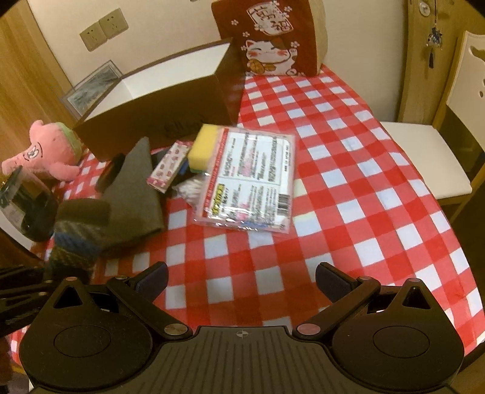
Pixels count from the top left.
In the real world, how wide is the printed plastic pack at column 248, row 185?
105 millimeters
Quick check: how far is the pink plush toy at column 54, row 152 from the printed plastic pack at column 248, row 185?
507 millimeters
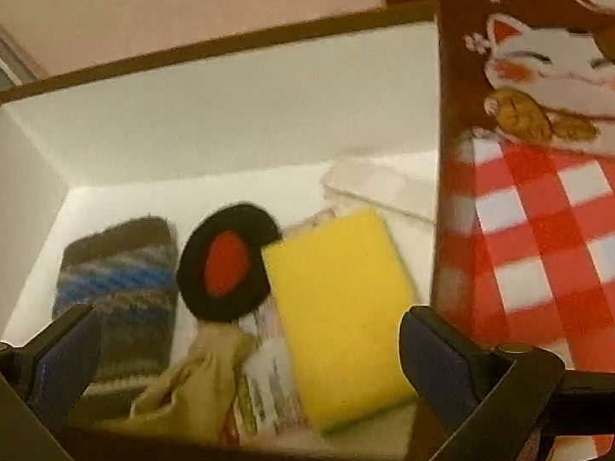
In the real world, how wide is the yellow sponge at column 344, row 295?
70 millimeters
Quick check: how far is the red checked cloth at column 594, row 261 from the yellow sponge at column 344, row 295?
143 millimeters
